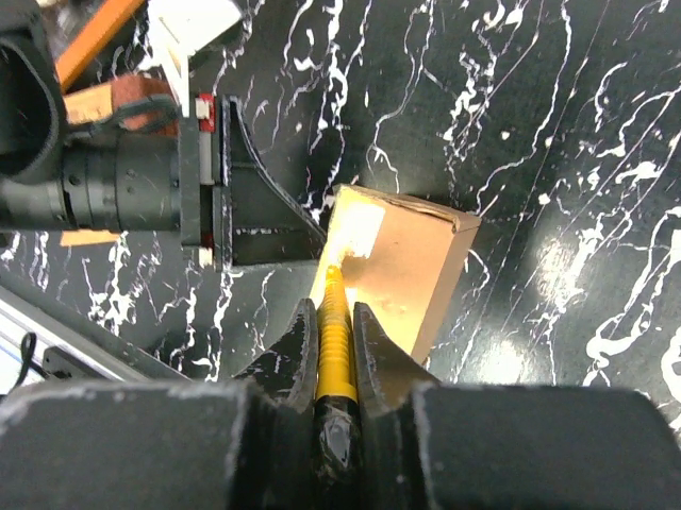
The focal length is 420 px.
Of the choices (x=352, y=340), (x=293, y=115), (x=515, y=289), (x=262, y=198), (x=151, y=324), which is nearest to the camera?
(x=352, y=340)

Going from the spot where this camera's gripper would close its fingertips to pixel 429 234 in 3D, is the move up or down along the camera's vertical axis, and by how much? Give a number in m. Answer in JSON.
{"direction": "up", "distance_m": 0.031}

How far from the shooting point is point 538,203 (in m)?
0.269

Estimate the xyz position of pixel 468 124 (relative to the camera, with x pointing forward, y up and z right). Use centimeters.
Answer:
(28.1, 9.1, 8.4)

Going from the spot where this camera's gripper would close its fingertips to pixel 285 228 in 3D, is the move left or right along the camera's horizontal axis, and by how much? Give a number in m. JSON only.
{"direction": "left", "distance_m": 0.035}

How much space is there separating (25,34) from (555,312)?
1.021 feet

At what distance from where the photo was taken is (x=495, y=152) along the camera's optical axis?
0.905 ft

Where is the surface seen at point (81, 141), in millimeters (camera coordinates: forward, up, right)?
(215, 61, -137)

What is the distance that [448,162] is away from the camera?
0.288 metres

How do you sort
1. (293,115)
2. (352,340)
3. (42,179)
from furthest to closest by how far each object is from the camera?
(293,115) > (42,179) > (352,340)

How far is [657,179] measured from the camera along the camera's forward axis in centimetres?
24.2

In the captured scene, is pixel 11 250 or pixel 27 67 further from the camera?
pixel 11 250

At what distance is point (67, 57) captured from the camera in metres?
0.396

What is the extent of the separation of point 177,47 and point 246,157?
6.8cm

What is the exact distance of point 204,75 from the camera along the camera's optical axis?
1.187 feet

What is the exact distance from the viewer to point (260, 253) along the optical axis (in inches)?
10.09

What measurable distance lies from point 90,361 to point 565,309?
469mm

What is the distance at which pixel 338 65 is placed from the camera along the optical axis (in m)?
0.313

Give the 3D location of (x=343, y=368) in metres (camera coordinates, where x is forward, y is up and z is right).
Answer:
(0.101, -0.026, 0.000)

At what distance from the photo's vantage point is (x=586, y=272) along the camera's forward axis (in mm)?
262

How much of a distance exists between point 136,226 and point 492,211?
0.222 meters

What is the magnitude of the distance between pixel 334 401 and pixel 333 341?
26 mm

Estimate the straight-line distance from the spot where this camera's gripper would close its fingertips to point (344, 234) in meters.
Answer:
0.070

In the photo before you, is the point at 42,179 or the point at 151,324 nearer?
the point at 42,179

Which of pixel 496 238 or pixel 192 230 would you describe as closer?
pixel 192 230

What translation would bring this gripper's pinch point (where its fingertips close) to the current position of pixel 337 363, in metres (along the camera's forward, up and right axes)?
(-0.046, -0.006, 0.000)

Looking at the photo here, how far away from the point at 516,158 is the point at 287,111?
178 millimetres
